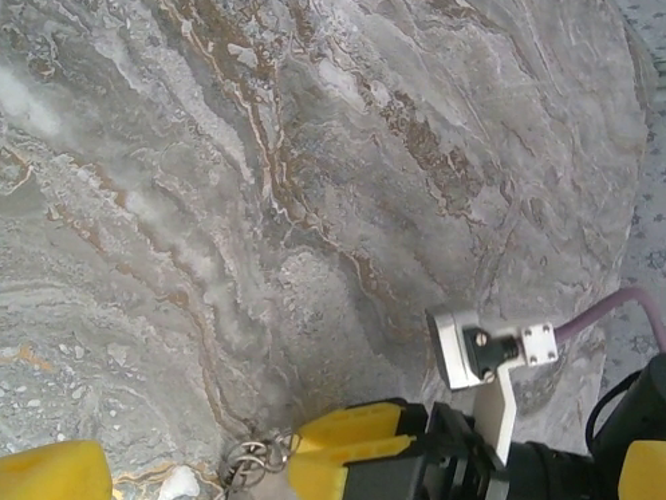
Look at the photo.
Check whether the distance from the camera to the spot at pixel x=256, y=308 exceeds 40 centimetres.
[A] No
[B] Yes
A
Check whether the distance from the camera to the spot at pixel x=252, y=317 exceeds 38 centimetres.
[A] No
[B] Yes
A
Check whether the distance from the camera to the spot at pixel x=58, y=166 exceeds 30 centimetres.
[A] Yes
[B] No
B
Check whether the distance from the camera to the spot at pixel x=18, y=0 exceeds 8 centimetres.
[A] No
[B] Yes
B
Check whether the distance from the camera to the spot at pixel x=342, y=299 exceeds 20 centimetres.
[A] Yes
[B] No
A
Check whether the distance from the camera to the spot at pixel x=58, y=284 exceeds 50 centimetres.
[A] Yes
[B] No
B
